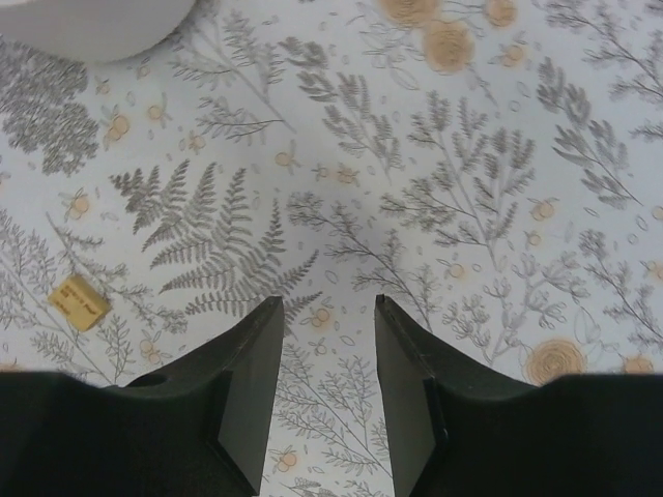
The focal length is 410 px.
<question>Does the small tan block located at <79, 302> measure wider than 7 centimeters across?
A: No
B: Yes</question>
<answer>A</answer>
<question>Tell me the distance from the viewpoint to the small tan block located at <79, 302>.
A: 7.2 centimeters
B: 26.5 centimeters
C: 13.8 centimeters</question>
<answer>B</answer>
